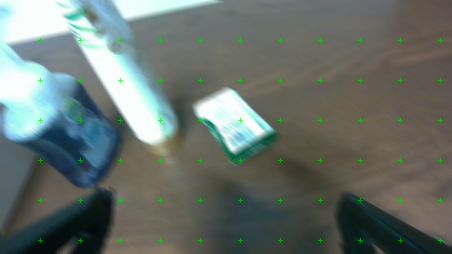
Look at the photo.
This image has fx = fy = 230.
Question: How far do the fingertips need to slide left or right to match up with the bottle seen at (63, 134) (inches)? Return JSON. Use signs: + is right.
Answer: {"right_in": -6}

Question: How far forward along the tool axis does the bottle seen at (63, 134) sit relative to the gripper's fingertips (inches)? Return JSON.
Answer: {"result_in": 4}

